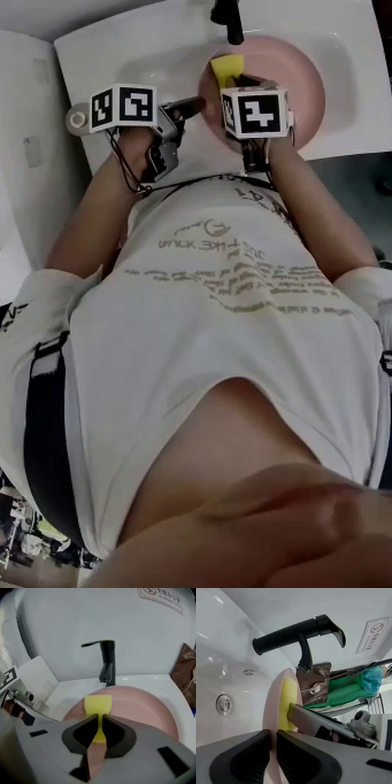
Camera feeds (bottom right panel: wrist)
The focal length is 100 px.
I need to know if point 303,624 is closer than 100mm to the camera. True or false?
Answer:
false
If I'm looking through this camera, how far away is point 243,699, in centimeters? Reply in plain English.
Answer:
The z-distance from the camera to point 243,699 is 32.2cm.
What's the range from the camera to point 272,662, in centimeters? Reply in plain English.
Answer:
In camera coordinates, point 272,662 has a depth of 32.7cm.
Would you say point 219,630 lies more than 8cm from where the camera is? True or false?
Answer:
true
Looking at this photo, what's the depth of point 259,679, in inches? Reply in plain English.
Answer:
The distance from the camera to point 259,679 is 12.0in.
